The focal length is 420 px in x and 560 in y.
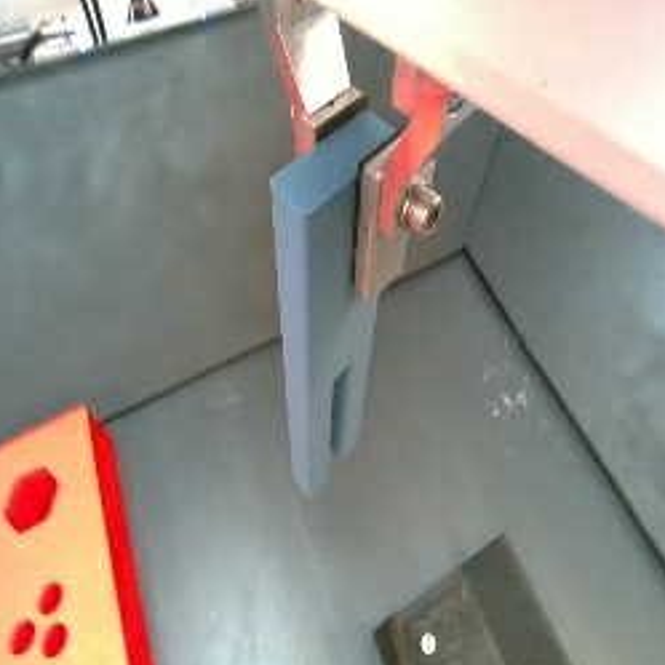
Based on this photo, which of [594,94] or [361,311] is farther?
[361,311]

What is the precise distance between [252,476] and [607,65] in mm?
334

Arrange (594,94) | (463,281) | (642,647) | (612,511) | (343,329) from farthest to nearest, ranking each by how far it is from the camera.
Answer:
(463,281) → (612,511) → (642,647) → (343,329) → (594,94)

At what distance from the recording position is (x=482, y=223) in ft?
1.495

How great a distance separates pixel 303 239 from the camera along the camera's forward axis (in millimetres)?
119

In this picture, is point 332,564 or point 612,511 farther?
point 612,511

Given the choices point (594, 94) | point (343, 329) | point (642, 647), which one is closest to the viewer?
point (594, 94)

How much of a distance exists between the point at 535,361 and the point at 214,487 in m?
0.311

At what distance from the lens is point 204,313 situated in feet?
1.241

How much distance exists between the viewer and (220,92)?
0.351m

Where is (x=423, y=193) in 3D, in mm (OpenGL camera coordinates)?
(25, 29, -117)

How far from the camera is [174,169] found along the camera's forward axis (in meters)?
0.349

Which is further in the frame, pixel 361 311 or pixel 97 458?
pixel 97 458

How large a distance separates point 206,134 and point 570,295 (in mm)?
345

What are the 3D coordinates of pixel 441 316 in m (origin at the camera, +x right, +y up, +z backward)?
(0.112, 0.012, -0.431)

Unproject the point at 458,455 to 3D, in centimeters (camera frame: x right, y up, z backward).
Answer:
(11.0, -8.1, -36.8)

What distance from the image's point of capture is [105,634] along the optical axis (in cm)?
25.7

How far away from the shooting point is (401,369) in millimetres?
403

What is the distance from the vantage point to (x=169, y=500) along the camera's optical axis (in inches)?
13.48

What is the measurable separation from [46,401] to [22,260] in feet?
0.294

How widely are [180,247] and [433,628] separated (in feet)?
1.004

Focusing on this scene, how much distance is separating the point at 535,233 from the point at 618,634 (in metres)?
0.265

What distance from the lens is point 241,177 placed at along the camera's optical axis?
0.368 metres
